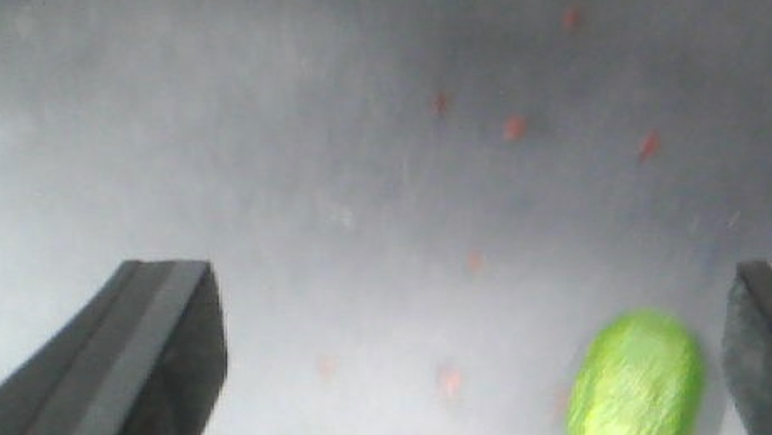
remaining stroke from fingertips to the green fruit at (634,400) (millimetres): 164
wrist image vertical delta from the gripper's centerline to the green fruit at (634,400) (millimetres; count down as positive): +162
sideways move to the green fruit at (634,400) (millimetres; use signs: + is right): +67
